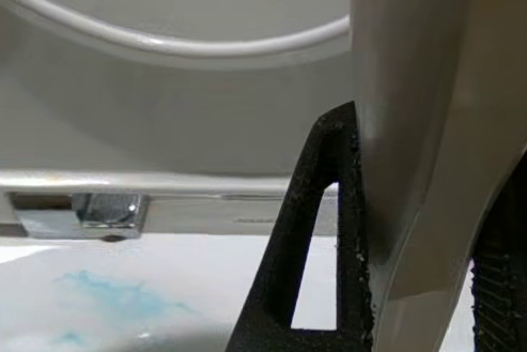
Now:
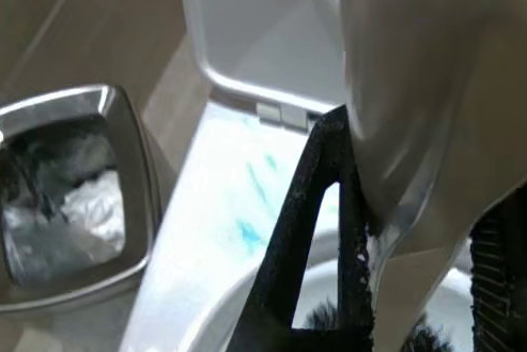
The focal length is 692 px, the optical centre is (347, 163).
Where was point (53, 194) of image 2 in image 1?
out of view
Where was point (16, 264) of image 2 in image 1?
out of view
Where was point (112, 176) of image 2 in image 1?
out of view
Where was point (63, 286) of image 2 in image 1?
out of view
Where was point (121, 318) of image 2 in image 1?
out of view
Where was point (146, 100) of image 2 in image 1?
out of view
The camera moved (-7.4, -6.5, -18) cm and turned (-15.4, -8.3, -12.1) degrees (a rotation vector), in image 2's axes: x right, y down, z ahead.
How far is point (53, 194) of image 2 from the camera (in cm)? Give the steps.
Same point in image 1: out of view, so can't triangulate
Estimated depth ≈ 74.3 cm
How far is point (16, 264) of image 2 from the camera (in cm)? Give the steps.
Same point in image 1: out of view, so can't triangulate
Estimated depth ≈ 65.1 cm
